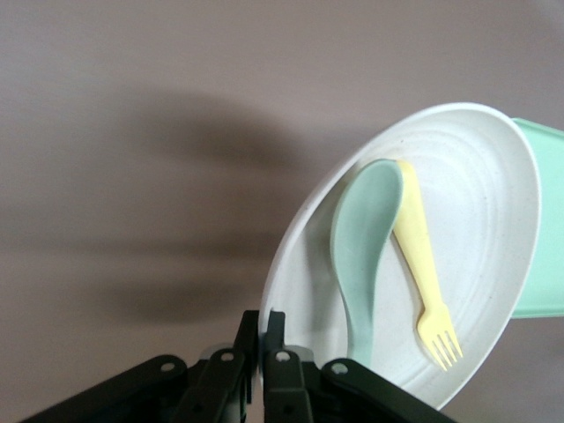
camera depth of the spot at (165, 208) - 11.4 in.
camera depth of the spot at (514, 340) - 20.7 in.
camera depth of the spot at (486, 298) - 9.0 in.
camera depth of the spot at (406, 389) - 8.6 in.
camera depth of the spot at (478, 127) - 6.6 in.
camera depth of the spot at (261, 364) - 5.3 in.
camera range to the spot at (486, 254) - 8.8 in.
